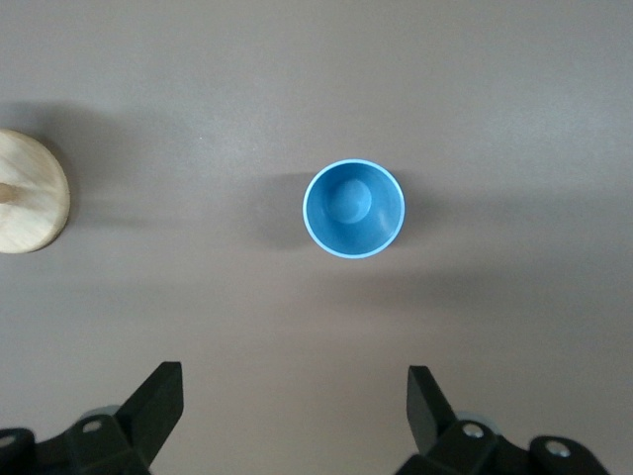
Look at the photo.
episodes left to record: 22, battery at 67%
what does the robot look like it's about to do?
probably pick up the blue cup
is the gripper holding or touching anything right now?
no, its fingers are open and not holding anything.
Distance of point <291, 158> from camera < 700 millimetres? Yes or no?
Yes
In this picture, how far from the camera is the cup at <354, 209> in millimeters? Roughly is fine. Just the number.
404
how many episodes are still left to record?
there are 22 episodes left to record.
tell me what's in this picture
a blue cup sits on a plain greyish surface with a round wooden piece at the left edge and two black gripper fingers at the bottom.
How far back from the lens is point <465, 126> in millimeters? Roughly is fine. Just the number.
386
